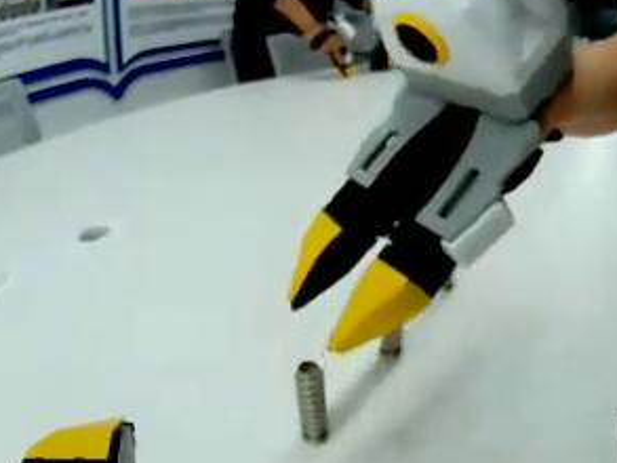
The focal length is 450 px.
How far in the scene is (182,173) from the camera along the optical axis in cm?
64.0

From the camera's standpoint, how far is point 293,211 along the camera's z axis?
20.28 inches

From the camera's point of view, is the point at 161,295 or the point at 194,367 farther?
the point at 161,295

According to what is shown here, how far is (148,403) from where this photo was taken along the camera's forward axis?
27.1cm

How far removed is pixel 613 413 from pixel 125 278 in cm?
41.9

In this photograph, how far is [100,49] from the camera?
1.954m

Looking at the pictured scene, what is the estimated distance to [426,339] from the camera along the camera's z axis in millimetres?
315

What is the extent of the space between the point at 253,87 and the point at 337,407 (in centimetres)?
117.7

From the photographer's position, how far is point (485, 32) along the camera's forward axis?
144 millimetres

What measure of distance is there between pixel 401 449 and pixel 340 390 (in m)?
0.060

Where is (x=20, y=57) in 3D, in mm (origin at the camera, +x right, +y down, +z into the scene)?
(-1373, -771, 1641)

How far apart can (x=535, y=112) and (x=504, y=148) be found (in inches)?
1.00

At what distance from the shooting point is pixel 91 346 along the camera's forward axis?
0.317 m

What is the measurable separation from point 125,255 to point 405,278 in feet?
1.139

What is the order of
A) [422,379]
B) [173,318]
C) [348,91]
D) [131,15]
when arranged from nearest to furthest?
[422,379] < [173,318] < [348,91] < [131,15]

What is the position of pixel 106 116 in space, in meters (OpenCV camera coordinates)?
(-1.081, -0.585, 2.128)

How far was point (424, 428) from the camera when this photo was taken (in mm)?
245

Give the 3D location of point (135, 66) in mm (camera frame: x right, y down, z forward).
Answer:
(-949, -864, 2150)

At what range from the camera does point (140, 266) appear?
420 millimetres

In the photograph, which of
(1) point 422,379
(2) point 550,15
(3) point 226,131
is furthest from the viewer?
(3) point 226,131

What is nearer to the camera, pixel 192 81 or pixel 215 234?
pixel 215 234

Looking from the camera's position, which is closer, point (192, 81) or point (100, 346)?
point (100, 346)

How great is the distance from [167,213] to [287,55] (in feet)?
3.737
